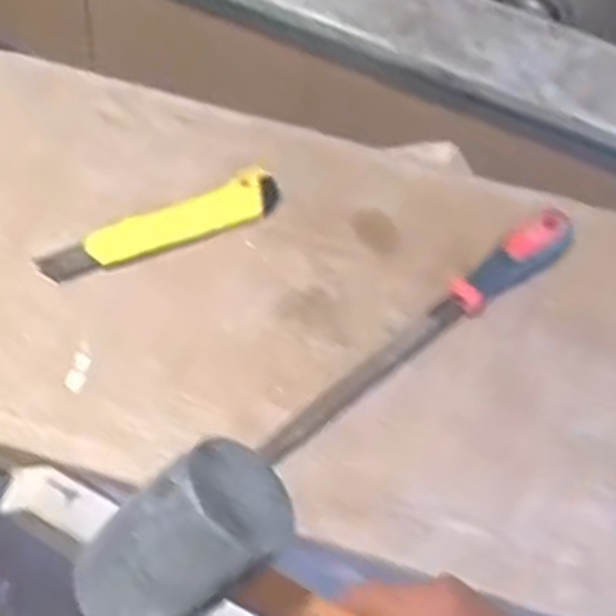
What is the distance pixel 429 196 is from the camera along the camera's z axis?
740mm

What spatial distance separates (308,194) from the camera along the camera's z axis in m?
0.722

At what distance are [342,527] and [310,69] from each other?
1.633 feet

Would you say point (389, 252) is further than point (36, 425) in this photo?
Yes

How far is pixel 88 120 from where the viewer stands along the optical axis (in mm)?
728

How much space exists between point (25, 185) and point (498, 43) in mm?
440

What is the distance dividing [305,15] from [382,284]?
0.983 feet

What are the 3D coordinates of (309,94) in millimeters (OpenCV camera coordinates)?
(0, -212, 950)

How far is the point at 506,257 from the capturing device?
2.252ft

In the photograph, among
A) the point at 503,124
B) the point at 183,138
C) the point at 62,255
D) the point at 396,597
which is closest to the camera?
the point at 396,597

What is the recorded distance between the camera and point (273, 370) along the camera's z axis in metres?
0.640

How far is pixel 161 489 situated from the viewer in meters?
0.390

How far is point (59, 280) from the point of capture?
644 millimetres

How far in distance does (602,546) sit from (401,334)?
0.604 ft

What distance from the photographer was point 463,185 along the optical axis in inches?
29.50

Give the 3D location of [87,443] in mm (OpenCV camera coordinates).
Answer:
(-141, 87, 594)

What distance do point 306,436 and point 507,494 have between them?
132 mm

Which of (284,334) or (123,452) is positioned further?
(284,334)

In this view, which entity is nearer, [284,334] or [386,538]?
[386,538]

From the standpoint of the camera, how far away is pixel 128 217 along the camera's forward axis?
67.8 cm

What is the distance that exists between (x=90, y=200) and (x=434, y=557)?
346 mm

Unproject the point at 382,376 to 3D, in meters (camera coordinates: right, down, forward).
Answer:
(0.049, 0.046, 0.644)

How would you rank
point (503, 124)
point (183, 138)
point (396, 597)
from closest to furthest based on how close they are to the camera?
point (396, 597) → point (183, 138) → point (503, 124)
